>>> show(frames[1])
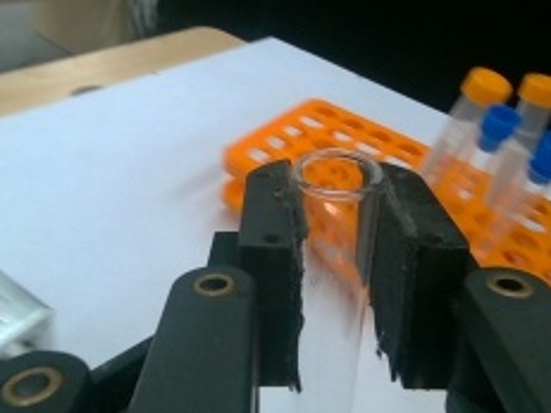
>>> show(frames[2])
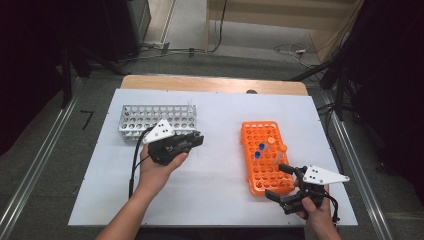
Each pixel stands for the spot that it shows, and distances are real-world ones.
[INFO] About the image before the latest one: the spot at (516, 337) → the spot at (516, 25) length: 111.6 cm
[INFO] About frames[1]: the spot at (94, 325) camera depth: 25.7 cm
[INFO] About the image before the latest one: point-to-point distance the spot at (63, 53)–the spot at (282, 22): 107.3 cm
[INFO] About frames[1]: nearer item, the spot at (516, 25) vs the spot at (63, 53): the spot at (516, 25)
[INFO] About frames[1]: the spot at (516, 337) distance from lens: 6.2 cm
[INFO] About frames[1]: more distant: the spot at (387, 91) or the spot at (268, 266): the spot at (387, 91)
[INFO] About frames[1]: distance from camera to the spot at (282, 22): 139.3 cm
